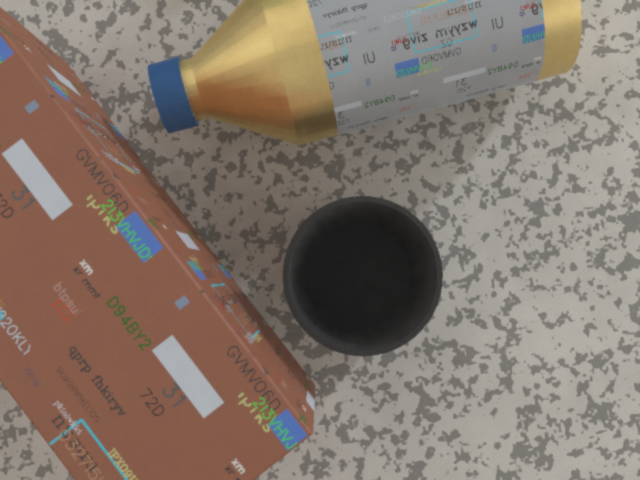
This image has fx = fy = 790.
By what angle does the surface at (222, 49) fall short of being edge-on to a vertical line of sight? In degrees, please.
~53 deg

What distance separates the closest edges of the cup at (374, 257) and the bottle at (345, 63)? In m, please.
~0.030 m

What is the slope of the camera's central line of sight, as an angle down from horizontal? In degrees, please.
~88 deg

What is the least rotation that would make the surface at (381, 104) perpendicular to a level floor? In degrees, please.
~28 deg

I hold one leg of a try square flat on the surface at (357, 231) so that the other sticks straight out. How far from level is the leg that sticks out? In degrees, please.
~90 deg

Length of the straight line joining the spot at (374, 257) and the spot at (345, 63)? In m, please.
~0.096 m

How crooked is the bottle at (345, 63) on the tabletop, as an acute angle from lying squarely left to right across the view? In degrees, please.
~15 deg

